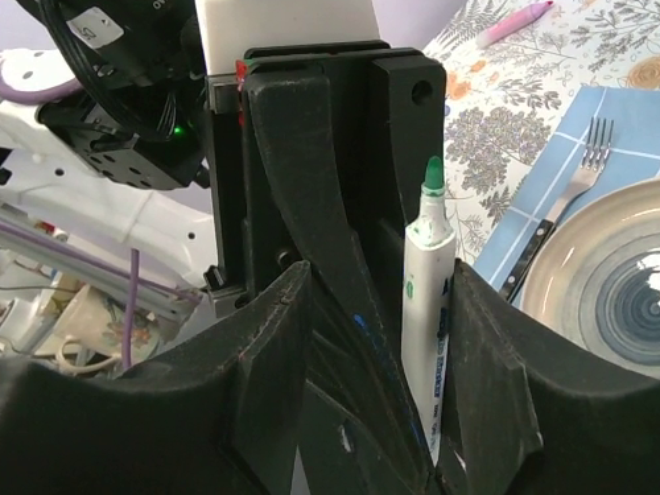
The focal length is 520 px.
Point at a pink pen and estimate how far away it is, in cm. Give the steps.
Location: (523, 17)
Edges: (477, 41), (552, 3)
Size in the image = sqrt((552 - 477)**2 + (41 - 3)**2) = 84 px
Real size ~ 10.0 cm
Depth = focal length * real size / size in the image = 520 * 10.0 / 84 = 61.9 cm
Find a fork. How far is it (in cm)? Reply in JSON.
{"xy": [599, 136], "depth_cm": 44.2}
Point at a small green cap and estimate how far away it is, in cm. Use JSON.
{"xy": [434, 174], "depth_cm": 12.6}
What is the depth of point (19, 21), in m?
0.601
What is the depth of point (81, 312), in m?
0.789
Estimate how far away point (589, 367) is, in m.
0.074
